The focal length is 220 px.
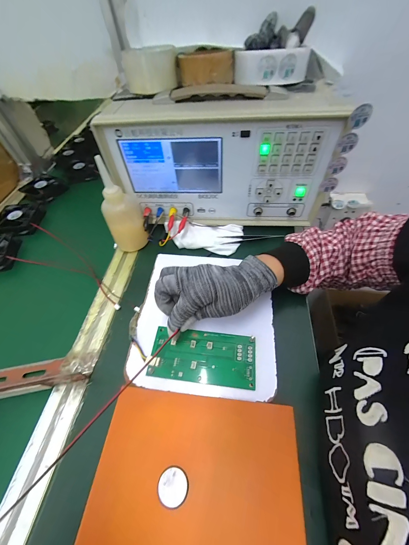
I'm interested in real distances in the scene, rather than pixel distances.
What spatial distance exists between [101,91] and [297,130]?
40.4cm

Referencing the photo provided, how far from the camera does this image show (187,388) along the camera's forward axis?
272mm

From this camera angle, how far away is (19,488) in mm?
235

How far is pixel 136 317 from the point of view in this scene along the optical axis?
13.02 inches

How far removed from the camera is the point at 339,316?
894 mm

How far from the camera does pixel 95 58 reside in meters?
0.404

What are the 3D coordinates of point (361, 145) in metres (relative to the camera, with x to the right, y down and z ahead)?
(0.319, -0.258, 0.455)

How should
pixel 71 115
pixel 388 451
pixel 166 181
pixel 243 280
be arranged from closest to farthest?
pixel 388 451
pixel 243 280
pixel 166 181
pixel 71 115

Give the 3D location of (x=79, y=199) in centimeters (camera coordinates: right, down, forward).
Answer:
(-33.1, -19.4, 59.3)

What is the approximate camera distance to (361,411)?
19.3cm

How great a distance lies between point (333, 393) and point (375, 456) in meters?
0.058

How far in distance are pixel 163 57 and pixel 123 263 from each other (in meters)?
0.329

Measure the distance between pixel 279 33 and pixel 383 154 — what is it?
327mm

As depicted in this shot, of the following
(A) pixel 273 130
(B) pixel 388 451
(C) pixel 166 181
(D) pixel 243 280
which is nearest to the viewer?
(B) pixel 388 451

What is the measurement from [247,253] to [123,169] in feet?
0.844

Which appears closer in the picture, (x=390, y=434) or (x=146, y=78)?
(x=390, y=434)

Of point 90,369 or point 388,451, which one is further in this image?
point 90,369

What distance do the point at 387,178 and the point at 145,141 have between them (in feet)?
1.834

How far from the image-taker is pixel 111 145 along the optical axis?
340 millimetres

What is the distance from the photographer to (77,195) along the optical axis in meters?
0.589

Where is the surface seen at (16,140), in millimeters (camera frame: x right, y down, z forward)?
(-449, -315, 535)

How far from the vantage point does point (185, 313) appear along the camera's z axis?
0.854 ft

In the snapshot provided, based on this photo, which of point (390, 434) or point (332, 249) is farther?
point (332, 249)
